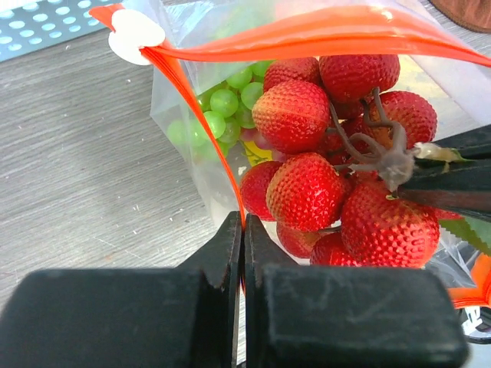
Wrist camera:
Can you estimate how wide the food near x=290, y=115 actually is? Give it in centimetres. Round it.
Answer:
Roughly 4 cm.
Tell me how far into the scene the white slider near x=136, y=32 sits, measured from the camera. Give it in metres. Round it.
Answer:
Estimated at 0.09 m.
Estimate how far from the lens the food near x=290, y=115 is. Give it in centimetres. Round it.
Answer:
It's 13 cm away.
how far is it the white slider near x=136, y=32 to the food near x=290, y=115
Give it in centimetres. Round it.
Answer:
The distance is about 7 cm.
